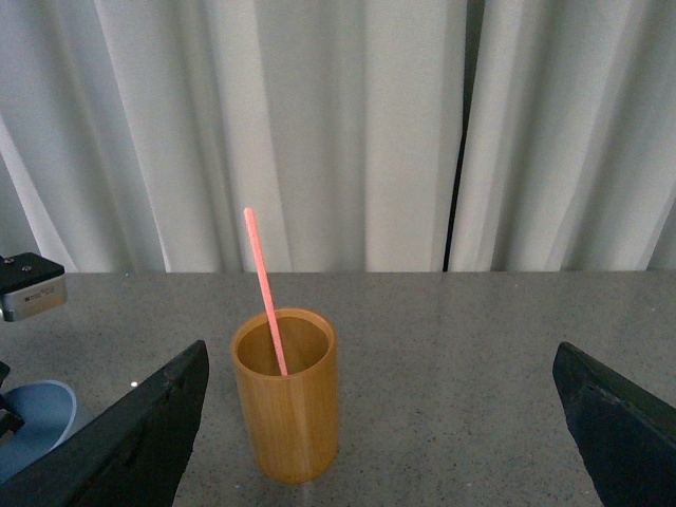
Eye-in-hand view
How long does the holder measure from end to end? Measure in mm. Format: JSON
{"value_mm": 145}
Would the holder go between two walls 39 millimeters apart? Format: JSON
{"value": false}
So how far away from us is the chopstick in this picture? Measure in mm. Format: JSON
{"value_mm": 341}
